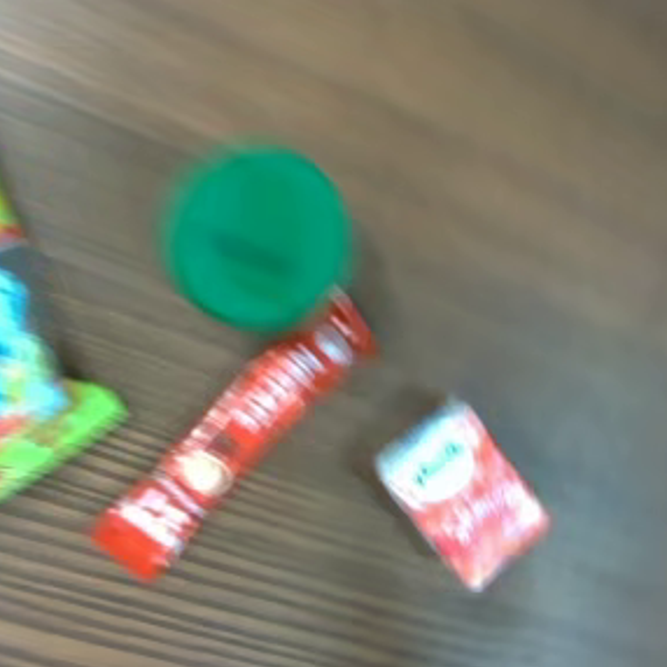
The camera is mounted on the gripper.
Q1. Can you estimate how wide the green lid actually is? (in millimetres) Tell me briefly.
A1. 65 millimeters, roughly.

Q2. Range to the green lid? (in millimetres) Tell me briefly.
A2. About 270 millimeters from the camera.

